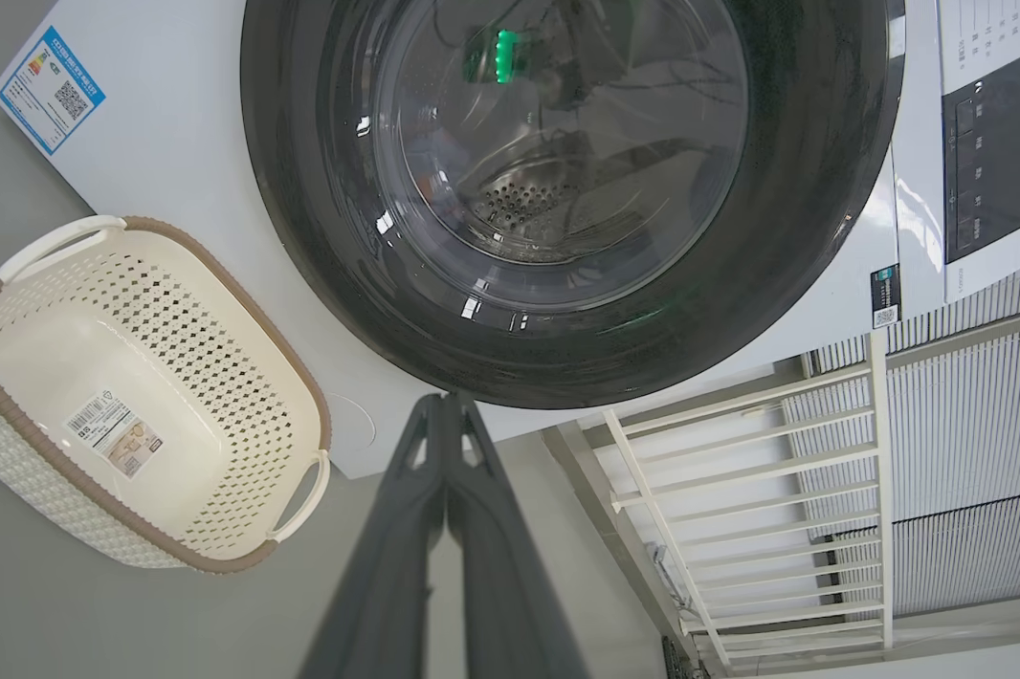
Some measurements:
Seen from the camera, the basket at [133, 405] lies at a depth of 18 inches.
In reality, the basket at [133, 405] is 11 inches wide.
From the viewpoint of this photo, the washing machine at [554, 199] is 16 inches away.
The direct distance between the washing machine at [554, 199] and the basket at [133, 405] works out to 18 inches.
